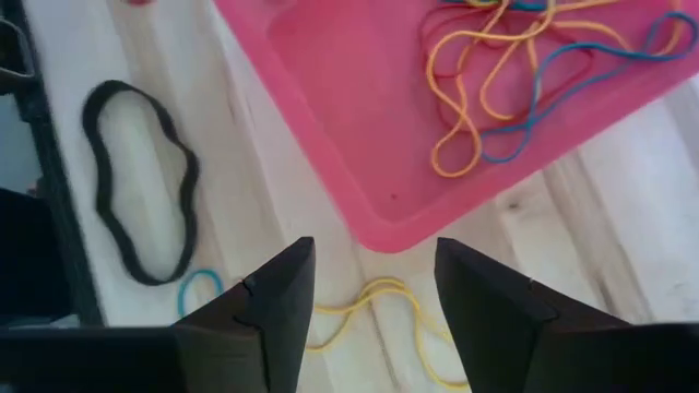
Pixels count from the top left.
Considering only horizontal position, should the black strip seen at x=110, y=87 be moved right or left to be centred in the frame?
[A] left
[B] right
B
Across the image, toward the pink bin seen at x=333, y=50, which way does the black strip need to go? Left or right?
[A] right
[B] left
A
